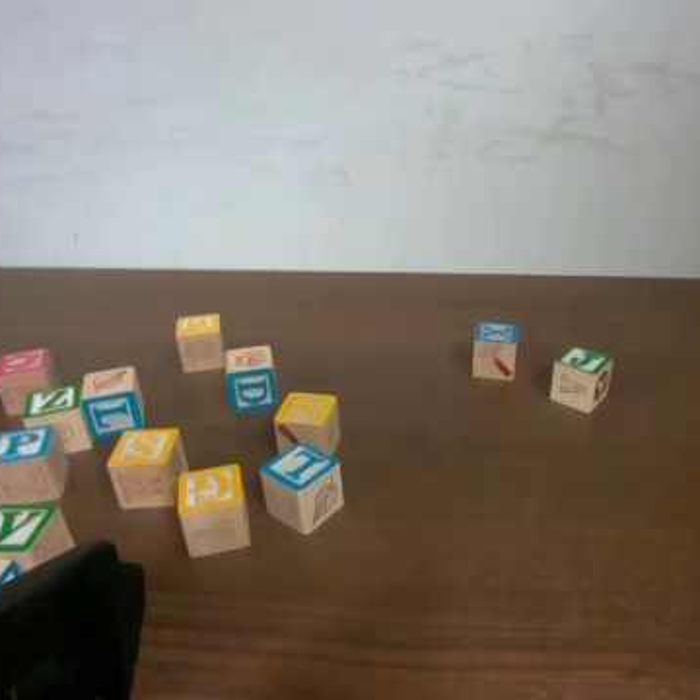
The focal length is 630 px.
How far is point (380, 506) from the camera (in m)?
0.35
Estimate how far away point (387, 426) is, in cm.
41.4
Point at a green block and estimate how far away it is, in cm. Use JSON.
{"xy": [12, 527], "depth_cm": 29.2}
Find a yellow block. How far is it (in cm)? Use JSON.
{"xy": [210, 487], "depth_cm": 31.5}
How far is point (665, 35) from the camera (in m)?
0.53
